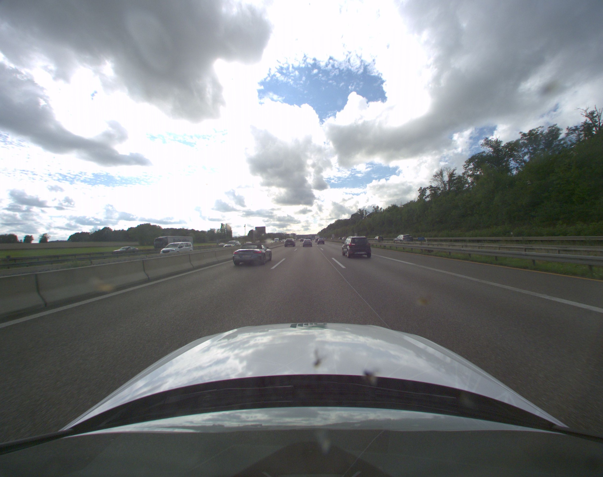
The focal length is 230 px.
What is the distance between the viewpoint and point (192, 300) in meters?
5.81

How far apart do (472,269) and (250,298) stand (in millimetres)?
9557

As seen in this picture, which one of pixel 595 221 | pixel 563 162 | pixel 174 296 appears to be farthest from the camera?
pixel 563 162

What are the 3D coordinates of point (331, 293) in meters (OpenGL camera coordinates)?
(0.70, -1.52, -6.17)

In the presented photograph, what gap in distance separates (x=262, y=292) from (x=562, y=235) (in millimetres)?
29121

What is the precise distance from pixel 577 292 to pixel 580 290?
43cm

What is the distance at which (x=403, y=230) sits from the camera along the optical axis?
61.0 metres

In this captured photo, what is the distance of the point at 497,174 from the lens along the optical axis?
112 ft

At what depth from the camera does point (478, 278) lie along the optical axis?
769 cm

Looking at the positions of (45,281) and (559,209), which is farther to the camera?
(559,209)

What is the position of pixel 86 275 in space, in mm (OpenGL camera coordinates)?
(-6573, -1137, -6767)

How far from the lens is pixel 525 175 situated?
96.0 ft

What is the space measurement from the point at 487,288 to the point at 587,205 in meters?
27.0

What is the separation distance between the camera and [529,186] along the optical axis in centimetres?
2706

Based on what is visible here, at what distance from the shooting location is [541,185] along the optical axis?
26.6 metres

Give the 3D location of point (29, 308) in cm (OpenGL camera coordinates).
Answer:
(-637, -163, -521)

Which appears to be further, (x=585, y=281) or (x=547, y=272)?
(x=547, y=272)

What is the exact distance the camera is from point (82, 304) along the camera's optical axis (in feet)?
18.7

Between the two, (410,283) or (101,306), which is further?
(410,283)

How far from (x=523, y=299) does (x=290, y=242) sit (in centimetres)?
3905

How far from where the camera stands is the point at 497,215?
31587mm

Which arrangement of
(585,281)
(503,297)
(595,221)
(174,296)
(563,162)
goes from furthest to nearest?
(563,162) > (595,221) > (585,281) > (174,296) > (503,297)

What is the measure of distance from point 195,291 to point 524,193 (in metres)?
37.4
